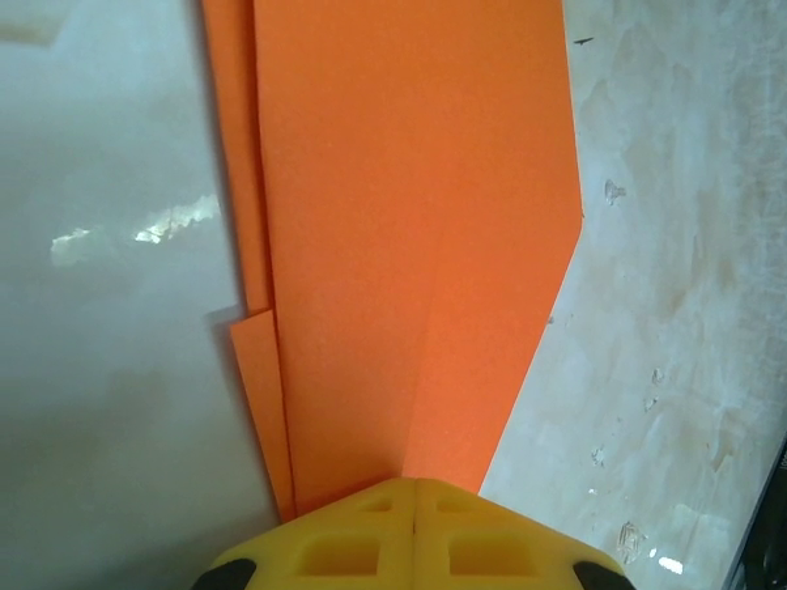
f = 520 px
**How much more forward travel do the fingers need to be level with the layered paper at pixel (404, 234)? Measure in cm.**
1.9

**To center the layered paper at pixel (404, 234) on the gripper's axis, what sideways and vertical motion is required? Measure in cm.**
left: 0.2, up: 4.5

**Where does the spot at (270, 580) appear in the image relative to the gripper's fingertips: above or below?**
below

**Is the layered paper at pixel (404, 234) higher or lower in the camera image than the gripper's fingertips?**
higher

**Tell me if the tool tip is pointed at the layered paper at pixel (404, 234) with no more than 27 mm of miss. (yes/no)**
no

